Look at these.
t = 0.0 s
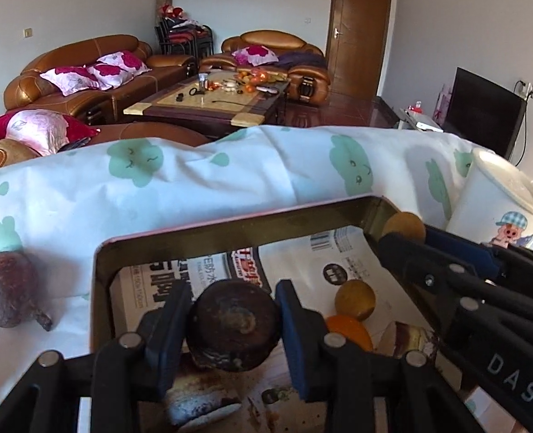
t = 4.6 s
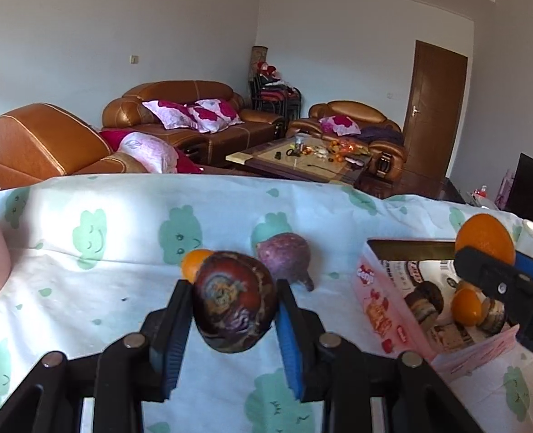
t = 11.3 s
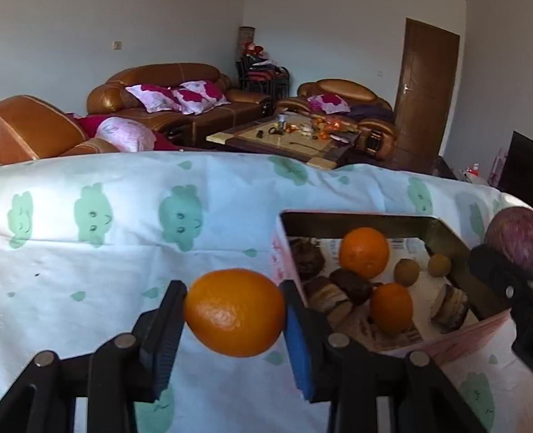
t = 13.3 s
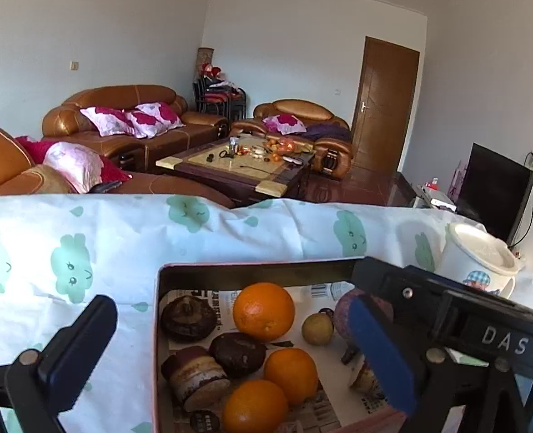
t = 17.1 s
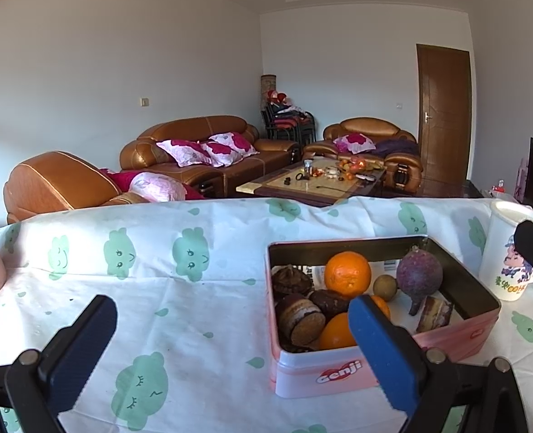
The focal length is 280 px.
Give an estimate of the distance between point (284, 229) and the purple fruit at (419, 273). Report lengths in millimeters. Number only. 158
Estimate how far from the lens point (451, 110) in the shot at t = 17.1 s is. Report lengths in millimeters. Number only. 3336
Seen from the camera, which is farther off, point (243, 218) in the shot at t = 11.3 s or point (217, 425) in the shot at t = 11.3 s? point (243, 218) in the shot at t = 11.3 s
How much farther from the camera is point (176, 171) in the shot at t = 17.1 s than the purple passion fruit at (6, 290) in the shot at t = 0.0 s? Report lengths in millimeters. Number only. 2015
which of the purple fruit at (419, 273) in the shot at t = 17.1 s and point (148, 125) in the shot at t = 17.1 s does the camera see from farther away point (148, 125) in the shot at t = 17.1 s
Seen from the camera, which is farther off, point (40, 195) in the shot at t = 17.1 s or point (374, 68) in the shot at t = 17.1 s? point (374, 68) in the shot at t = 17.1 s
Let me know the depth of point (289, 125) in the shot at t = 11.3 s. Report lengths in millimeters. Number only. 2026
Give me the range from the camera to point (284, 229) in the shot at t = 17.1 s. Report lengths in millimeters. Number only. 317
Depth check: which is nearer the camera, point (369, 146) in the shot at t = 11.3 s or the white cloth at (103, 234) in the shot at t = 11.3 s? white cloth at (103, 234) in the shot at t = 11.3 s
